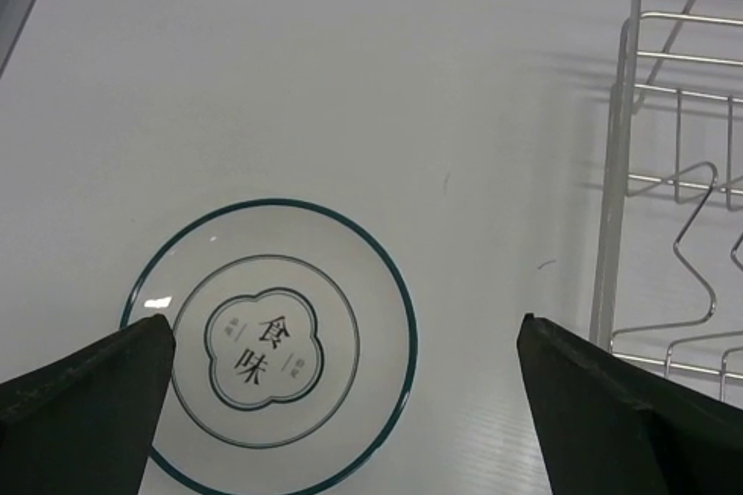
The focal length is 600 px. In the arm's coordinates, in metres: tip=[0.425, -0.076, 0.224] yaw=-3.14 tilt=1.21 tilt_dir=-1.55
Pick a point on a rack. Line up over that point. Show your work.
Rack: at (730, 111)
Where the gripper would land: (373, 409)
Error right in the picture ≈ 0.239 m
Error up in the picture ≈ 0.189 m
Picture right, in the arm's axes = (cos(yaw), sin(yaw)) = (cos(-3.14), sin(-3.14)) = (-1.000, -0.002)
Picture up, in the arm's axes = (-sin(yaw), cos(yaw)) = (0.002, -1.000)
Move = error right × picture right + error up × picture up = 0.239 × (-1.000, -0.002) + 0.189 × (0.002, -1.000) = (-0.239, -0.189) m
Target = tip + move = (0.425, -0.076) + (-0.239, -0.189) = (0.186, -0.265) m
Distance to move = √((-0.239)² + (-0.189)²) = 0.305 m
Lined up before moving (within 0.02 m)? 0.305 ≥ 0.02, so no
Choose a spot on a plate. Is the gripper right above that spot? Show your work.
Plate: at (287, 305)
Where the gripper would land: (373, 409)
Error right in the picture ≈ -0.053 m
Error up in the picture ≈ 0.064 m
Picture right, in the arm's axes = (cos(yaw), sin(yaw)) = (cos(-3.14), sin(-3.14)) = (-1.000, -0.002)
Picture up, in the arm's axes = (-sin(yaw), cos(yaw)) = (0.002, -1.000)
Move = error right × picture right + error up × picture up = -0.053 × (-1.000, -0.002) + 0.064 × (0.002, -1.000) = (0.053, -0.064) m
Target = tip + move = (0.425, -0.076) + (0.053, -0.064) = (0.478, -0.140) m
Distance to move = √(0.053² + (-0.064)²) = 0.083 m
Lined up (within 0.02 m)? 0.083 ≥ 0.02, so no
